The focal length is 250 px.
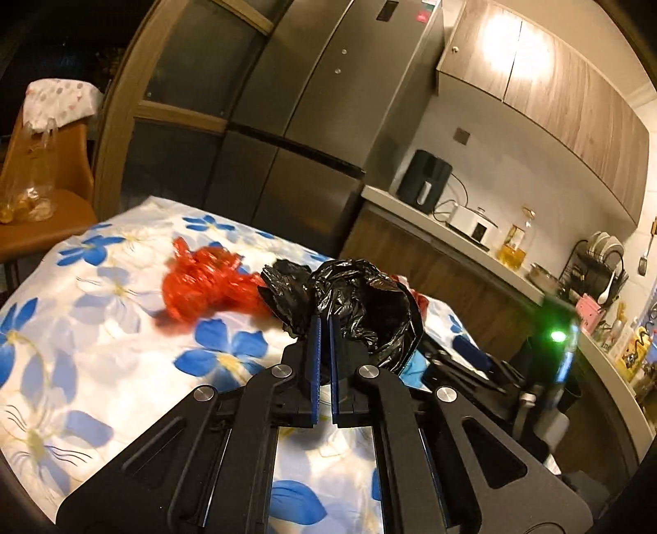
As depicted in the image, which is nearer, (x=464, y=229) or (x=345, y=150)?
(x=345, y=150)

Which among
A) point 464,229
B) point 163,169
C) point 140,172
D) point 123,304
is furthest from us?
point 464,229

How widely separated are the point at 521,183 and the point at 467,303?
916 millimetres

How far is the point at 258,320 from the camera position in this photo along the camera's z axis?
26.8cm

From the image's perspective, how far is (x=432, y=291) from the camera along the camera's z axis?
3.152ft

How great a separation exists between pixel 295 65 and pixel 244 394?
1.169 m

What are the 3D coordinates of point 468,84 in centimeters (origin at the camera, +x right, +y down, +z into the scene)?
(70.5, -87.6, 84.9)

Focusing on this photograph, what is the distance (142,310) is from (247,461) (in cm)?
21.4

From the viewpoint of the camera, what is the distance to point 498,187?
3.925 feet

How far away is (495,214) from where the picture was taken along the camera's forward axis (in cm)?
123.6

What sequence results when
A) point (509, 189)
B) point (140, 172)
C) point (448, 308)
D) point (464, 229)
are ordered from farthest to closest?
point (509, 189)
point (464, 229)
point (140, 172)
point (448, 308)

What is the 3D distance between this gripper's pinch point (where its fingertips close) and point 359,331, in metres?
0.020

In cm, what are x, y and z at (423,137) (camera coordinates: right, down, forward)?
(59.6, -75.6, 131.4)

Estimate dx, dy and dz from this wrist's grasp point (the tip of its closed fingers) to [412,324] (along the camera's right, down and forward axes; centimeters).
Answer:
(5.1, 0.1, 0.5)

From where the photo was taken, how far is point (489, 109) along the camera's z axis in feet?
3.149

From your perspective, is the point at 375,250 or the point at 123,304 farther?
the point at 375,250

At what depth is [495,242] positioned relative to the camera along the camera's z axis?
4.200ft

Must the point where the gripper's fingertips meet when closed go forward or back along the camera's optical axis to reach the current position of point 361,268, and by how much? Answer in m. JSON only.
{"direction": "forward", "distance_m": 0.034}

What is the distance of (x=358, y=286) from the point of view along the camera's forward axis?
0.155 meters

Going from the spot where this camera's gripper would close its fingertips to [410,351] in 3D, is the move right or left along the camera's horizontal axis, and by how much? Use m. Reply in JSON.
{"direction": "right", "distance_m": 0.048}

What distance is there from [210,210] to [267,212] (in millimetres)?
392

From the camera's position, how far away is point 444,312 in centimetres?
57.4

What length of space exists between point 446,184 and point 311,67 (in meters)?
0.901

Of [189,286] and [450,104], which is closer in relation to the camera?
[189,286]

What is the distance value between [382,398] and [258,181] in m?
1.071

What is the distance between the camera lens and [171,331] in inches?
7.41

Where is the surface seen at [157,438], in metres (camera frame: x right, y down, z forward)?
(-0.046, 0.048, 0.043)
